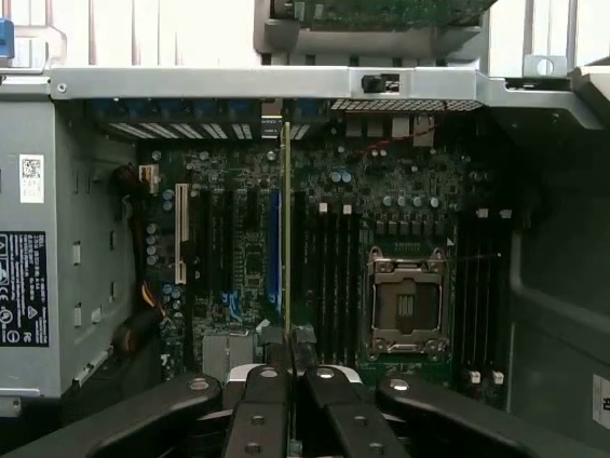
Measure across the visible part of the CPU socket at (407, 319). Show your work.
Actual span ≈ 8.4 cm
Opposite edges: (407, 259), (407, 353)
Span in the image = 353 - 259 = 94 px
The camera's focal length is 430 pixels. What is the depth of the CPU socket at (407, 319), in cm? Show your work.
Depth = focal length · actual span / span in the image = 430 · 8.4 / 94 = 38.4 cm
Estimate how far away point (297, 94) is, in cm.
22.1
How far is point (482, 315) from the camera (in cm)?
37.5
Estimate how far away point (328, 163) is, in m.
0.372
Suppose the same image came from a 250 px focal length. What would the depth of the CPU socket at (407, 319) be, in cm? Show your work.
Depth = focal length · actual span / span in the image = 250 · 8.4 / 94 = 22.3 cm
